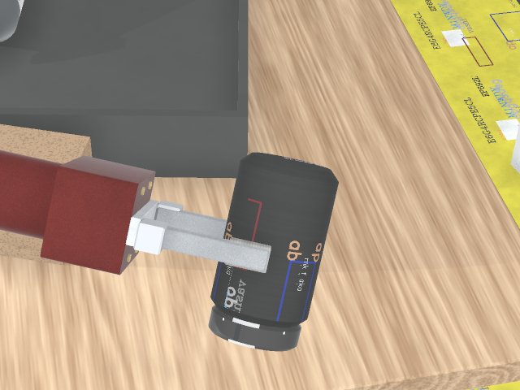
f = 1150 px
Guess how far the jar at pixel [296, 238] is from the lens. ~68.2 cm
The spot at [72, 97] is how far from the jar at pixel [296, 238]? ~57.9 cm
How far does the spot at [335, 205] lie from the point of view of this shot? ~108.9 cm
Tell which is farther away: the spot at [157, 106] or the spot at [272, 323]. The spot at [157, 106]
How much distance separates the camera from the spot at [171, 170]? ~110.9 cm
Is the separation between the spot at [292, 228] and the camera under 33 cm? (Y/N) N
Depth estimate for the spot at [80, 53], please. ~126.5 cm
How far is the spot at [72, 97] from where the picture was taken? ~120.3 cm
